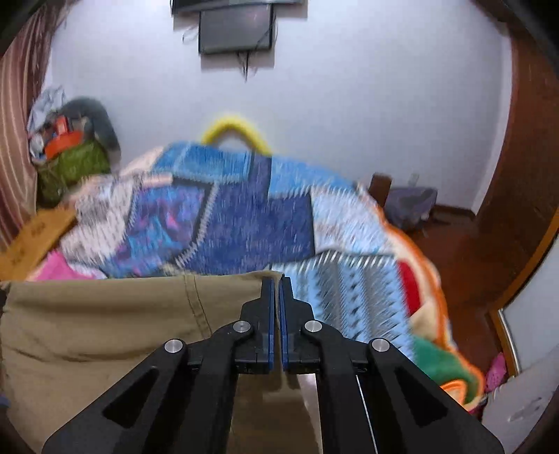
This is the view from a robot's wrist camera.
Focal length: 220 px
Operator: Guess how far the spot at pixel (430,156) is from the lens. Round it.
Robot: 121 centimetres
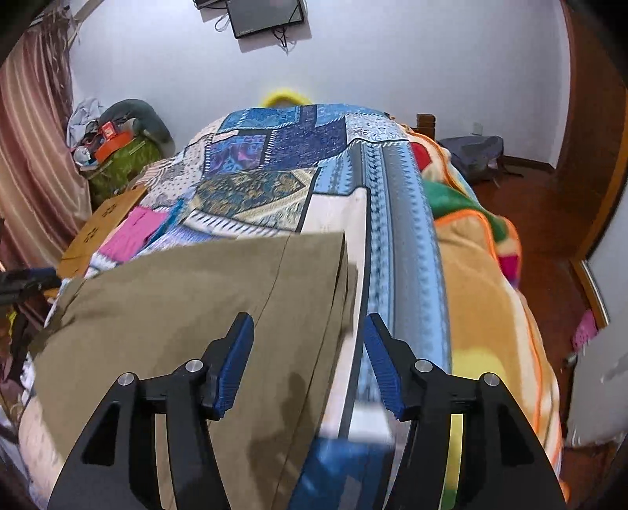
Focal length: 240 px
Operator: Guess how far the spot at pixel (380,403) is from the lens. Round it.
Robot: 16 centimetres
